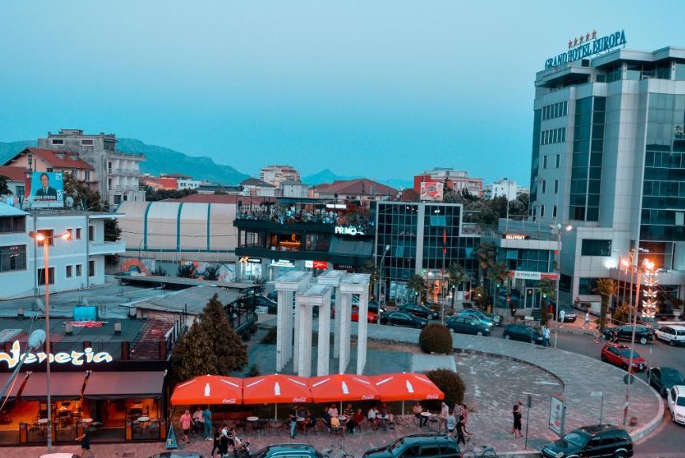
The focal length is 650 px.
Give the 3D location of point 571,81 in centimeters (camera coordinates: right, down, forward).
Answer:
(2427, -1555, 6872)

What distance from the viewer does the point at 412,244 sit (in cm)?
5759

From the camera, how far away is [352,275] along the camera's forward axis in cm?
3516

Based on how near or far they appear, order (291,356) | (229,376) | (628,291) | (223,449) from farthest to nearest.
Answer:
(628,291), (291,356), (229,376), (223,449)

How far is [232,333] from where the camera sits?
98.2ft

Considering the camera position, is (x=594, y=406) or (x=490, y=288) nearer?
(x=594, y=406)

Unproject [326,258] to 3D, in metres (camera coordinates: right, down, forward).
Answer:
(-1.50, 2.85, 60.94)

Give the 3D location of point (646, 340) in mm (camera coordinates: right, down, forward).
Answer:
(21003, 7679, 43624)

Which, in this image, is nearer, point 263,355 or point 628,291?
point 263,355

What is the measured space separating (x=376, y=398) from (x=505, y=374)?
1234cm

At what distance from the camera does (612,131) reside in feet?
194

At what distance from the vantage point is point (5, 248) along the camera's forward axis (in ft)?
135

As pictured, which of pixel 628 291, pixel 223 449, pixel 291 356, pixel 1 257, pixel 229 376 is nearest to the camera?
pixel 223 449

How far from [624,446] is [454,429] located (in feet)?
20.3

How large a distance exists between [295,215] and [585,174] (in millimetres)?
28571

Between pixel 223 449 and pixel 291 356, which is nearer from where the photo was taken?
pixel 223 449

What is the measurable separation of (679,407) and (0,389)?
27.4m

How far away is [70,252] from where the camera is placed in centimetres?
4568

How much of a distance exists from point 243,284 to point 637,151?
37253 mm

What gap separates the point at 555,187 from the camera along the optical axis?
6629cm

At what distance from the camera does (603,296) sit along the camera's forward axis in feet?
160

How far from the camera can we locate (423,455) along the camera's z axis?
21.0 metres

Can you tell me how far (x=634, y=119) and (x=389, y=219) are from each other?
23.9 metres
